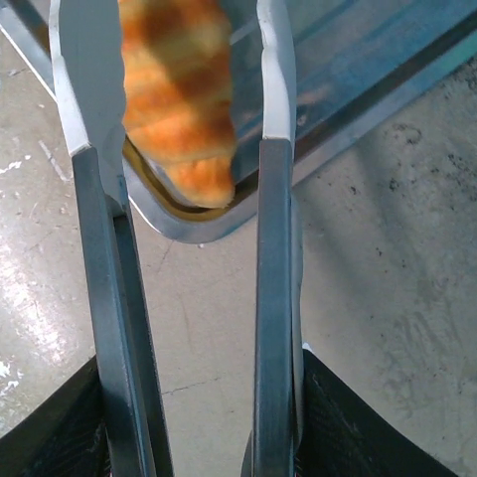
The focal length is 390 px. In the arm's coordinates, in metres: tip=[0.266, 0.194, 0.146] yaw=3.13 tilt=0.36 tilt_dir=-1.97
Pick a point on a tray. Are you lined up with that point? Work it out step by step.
Tray: at (370, 55)
Going straight down, the gripper lands at: (171, 256)
Gap right in the picture ~ 0.119 m
Gap up in the picture ~ 0.115 m
Picture right, in the arm's axes = (cos(yaw), sin(yaw)) = (cos(3.13), sin(3.13)) = (-1.000, 0.012)
Picture up, in the arm's axes = (-sin(yaw), cos(yaw)) = (-0.012, -1.000)
Move = gap right * picture right + gap up * picture up = 0.119 * (-1.000, 0.012) + 0.115 * (-0.012, -1.000) = (-0.120, -0.114) m
Goal = tip + move = (0.266, 0.194) + (-0.120, -0.114) = (0.146, 0.080) m
Length of the move = sqrt((-0.120)**2 + (-0.114)**2) = 0.166 m
Lined up (within 0.02 m)? 0.166 >= 0.02, so no
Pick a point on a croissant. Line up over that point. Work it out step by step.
Croissant: at (175, 44)
Going straight down, the gripper lands at: (171, 256)
Gap right in the picture ~ 0.002 m
Gap up in the picture ~ 0.105 m
Picture right, in the arm's axes = (cos(yaw), sin(yaw)) = (cos(3.13), sin(3.13)) = (-1.000, 0.012)
Picture up, in the arm's axes = (-sin(yaw), cos(yaw)) = (-0.012, -1.000)
Move = gap right * picture right + gap up * picture up = 0.002 * (-1.000, 0.012) + 0.105 * (-0.012, -1.000) = (-0.003, -0.105) m
Goal = tip + move = (0.266, 0.194) + (-0.003, -0.105) = (0.263, 0.089) m
Length of the move = sqrt((-0.003)**2 + (-0.105)**2) = 0.105 m
Lined up before moving (within 0.02 m)? 0.105 >= 0.02, so no
